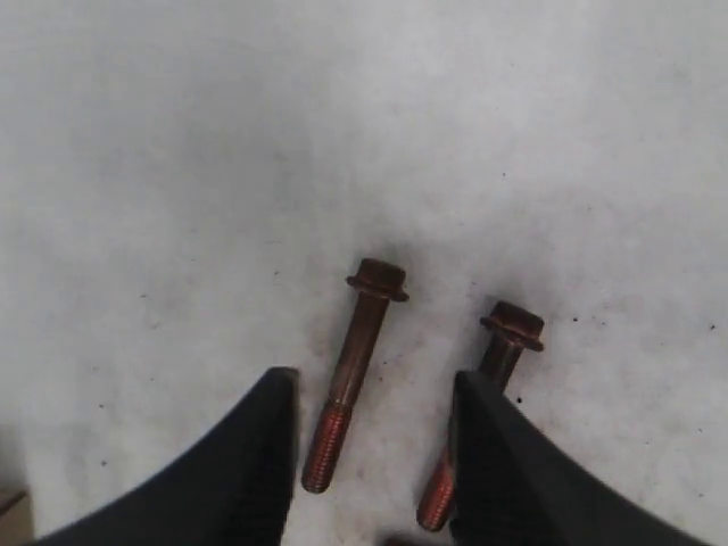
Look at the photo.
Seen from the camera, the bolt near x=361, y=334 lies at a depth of 17.3 cm.
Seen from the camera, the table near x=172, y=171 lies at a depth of 18.2 cm.
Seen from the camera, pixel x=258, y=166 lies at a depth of 18.3 cm.
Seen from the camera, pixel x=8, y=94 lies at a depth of 18.1 cm.
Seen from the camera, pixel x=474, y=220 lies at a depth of 18.4 cm.
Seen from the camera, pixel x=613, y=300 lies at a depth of 18.5 cm.
